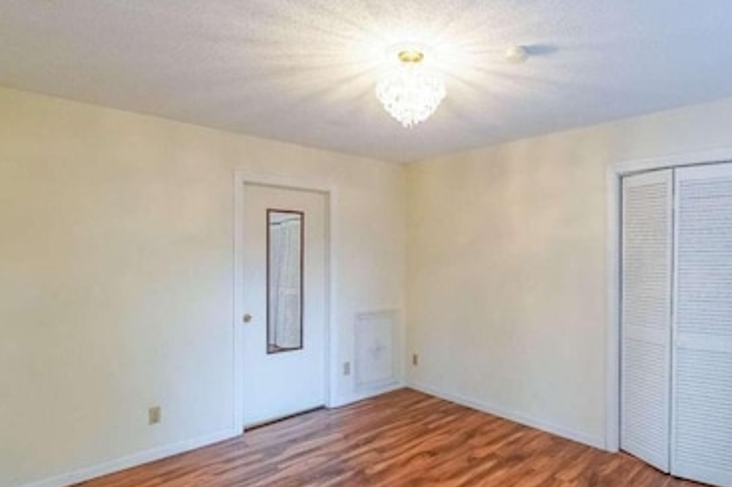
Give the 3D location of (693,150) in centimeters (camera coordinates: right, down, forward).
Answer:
(212, -60, 267)

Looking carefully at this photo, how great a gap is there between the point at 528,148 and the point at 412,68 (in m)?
1.92

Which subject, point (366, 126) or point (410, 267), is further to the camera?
point (410, 267)

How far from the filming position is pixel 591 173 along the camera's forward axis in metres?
3.23

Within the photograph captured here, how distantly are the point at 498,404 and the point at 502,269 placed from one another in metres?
1.23

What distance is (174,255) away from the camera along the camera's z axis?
11.5ft

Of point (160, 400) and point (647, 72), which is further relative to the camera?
point (160, 400)

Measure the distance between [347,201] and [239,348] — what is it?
1.66 metres

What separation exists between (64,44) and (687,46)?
9.47ft

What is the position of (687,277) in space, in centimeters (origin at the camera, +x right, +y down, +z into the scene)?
(210, 22, 266)

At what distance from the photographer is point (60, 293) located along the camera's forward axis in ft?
10.2

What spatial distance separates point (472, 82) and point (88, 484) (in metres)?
3.41

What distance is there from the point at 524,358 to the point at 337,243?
79.3 inches

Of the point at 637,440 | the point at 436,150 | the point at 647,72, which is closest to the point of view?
the point at 647,72

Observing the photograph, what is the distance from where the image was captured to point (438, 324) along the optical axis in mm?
4519

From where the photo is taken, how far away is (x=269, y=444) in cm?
353

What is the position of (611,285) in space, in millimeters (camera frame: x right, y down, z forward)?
(1812, 310, 3061)

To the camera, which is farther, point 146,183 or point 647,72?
point 146,183

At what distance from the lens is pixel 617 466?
2.84 m

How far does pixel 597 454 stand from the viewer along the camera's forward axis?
303cm

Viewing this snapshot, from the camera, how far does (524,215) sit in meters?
3.71

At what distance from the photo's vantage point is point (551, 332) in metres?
3.48

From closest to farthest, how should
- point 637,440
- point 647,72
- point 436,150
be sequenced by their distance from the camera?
point 647,72
point 637,440
point 436,150
